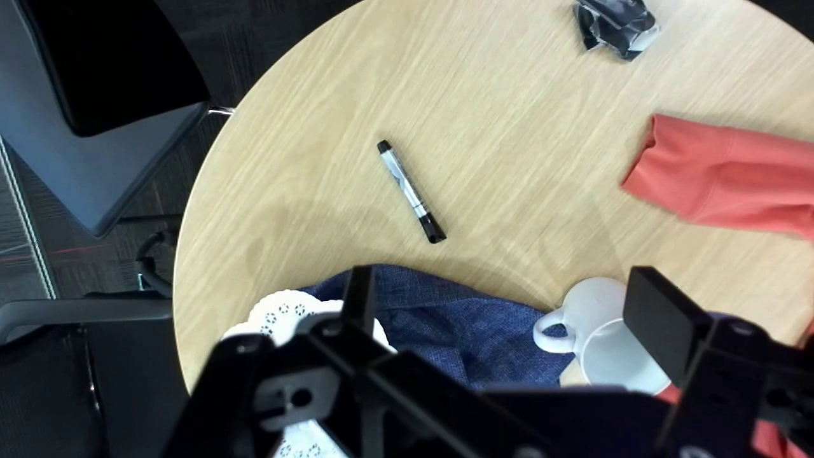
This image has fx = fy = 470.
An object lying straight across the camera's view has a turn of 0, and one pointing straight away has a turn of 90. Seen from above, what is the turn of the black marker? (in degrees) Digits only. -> 58
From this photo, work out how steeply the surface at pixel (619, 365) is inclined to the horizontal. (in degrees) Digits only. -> 44
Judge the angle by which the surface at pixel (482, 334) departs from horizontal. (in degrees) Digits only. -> 4
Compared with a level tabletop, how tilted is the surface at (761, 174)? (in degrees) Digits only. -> 39
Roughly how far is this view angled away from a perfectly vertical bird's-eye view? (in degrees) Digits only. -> 16
